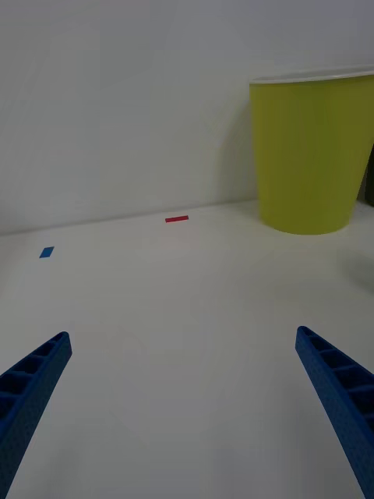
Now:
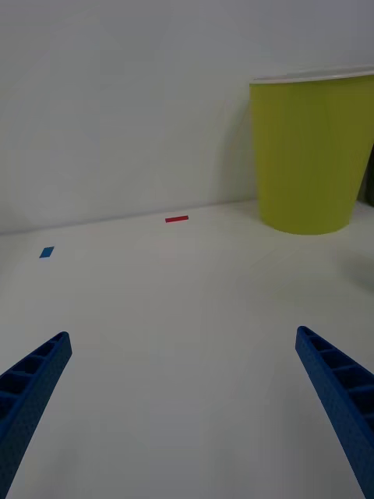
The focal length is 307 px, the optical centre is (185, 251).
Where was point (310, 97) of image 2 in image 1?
[310, 97]
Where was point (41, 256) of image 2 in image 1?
[41, 256]
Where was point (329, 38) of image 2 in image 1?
[330, 38]
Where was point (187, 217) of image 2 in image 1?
[187, 216]
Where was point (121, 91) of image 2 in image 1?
[121, 91]
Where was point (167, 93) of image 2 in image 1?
[167, 93]
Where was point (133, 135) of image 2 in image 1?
[133, 135]
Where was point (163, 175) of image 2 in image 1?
[163, 175]
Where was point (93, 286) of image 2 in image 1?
[93, 286]
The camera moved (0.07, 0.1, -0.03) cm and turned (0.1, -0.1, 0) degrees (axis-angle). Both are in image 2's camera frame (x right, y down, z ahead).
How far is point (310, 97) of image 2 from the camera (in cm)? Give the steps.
In image 1: (310, 97)
Lens distortion: small
With the camera's turn undone = (310, 97) rotated by (-0.1, 0.1, 0) degrees = (311, 98)
Disparity in x = 311 - 310 = 1 px, too small to triangulate
Depth by eye ~ 37.9 cm
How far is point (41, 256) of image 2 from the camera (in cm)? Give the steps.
In image 1: (41, 256)
Lens distortion: small
With the camera's turn undone = (41, 256) rotated by (-0.1, 0.1, 0) degrees = (42, 257)
Disparity in x = 42 - 41 = 1 px, too small to triangulate
Depth by eye ~ 53.2 cm
